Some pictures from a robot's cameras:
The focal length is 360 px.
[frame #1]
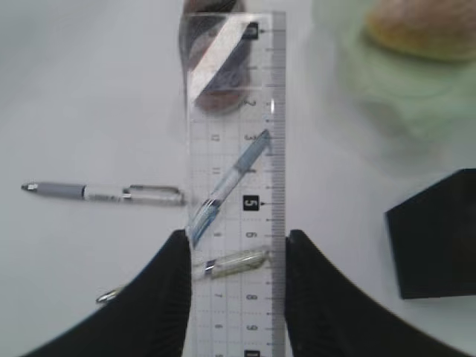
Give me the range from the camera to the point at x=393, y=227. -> 30.0cm
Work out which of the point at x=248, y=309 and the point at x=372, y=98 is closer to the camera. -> the point at x=248, y=309
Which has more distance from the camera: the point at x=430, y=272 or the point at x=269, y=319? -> the point at x=430, y=272
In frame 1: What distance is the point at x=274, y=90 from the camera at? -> 11.3cm
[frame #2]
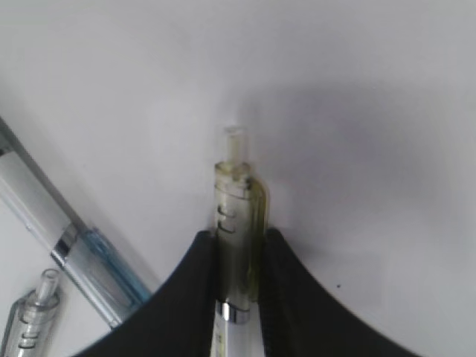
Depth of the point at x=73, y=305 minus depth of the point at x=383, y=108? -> 3.1cm
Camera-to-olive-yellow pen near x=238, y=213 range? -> 10.9cm
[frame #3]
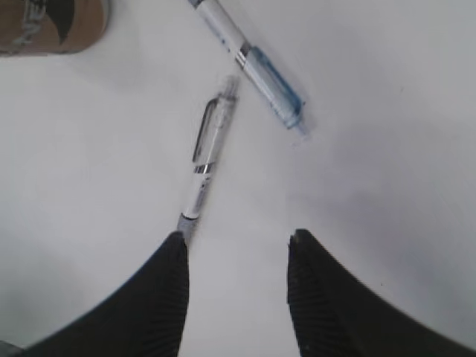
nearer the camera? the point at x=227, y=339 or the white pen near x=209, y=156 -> the white pen near x=209, y=156
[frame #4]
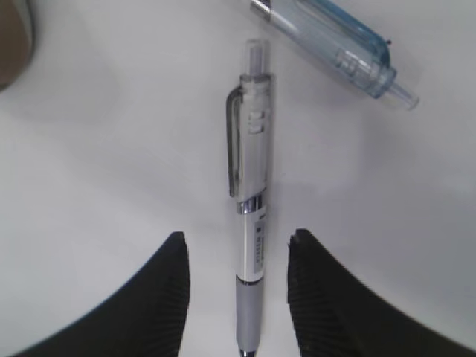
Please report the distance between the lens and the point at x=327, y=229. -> 15.0cm
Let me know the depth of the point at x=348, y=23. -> 11.3cm
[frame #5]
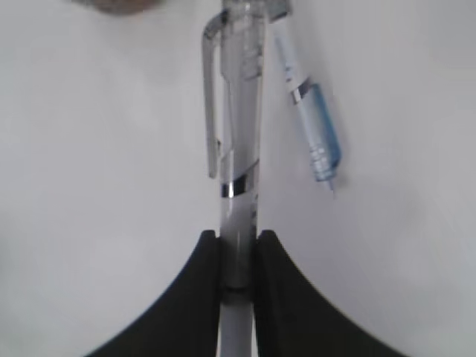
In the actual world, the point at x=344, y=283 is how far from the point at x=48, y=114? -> 20.0cm
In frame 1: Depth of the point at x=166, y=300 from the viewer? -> 8.3cm
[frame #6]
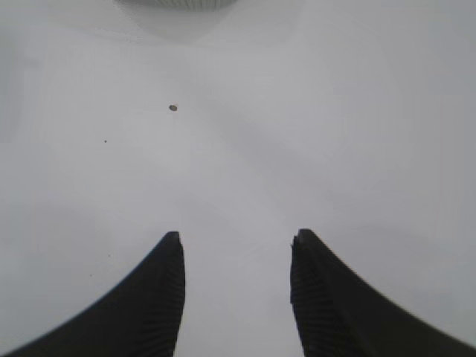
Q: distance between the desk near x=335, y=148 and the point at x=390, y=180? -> 5.7cm
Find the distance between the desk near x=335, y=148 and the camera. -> 32.6cm
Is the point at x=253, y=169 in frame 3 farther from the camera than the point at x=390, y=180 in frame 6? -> no
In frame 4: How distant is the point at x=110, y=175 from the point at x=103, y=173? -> 0.3cm
